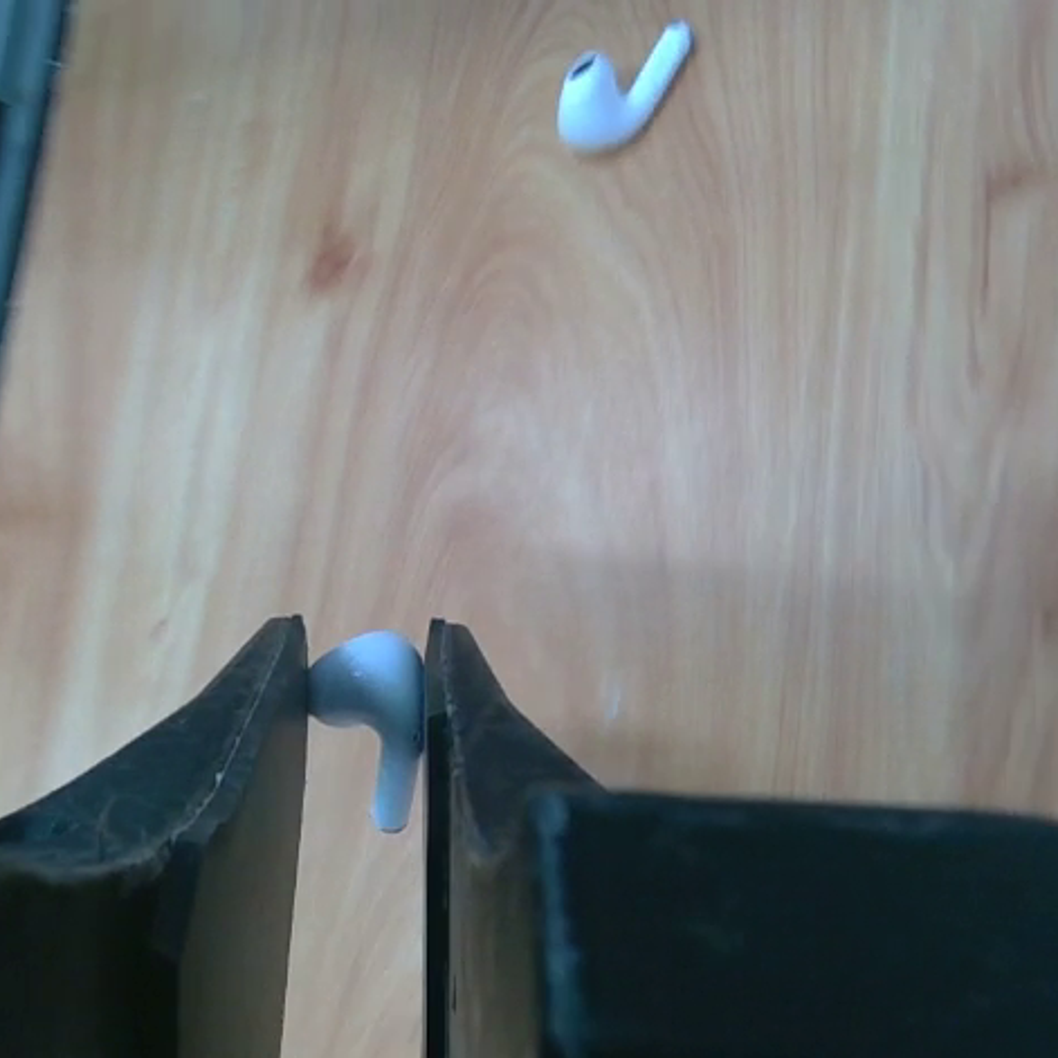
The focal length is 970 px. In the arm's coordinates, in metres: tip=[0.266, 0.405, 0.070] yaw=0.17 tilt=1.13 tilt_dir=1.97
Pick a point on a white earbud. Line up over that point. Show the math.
White earbud: pixel (603, 113)
Where the gripper would land: (487, 669)
Offset right in the image ≈ 0.032 m
Offset up in the image ≈ 0.111 m
Image right, in the arm's axes = (cos(yaw), sin(yaw)) = (cos(0.17), sin(0.17)) = (0.986, 0.169)
Image up, in the arm's axes = (-sin(yaw), cos(yaw)) = (-0.169, 0.986)
Move = offset right × image right + offset up × image up = 0.032 × (0.986, 0.169) + 0.111 × (-0.169, 0.986) = (0.013, 0.115) m
Goal = tip + move = (0.266, 0.405) + (0.013, 0.115) = (0.279, 0.520) m
Length of the move = √(0.013² + 0.115²) = 0.116 m
Already lined up (within 0.02 m)? 0.116 ≥ 0.02, so no
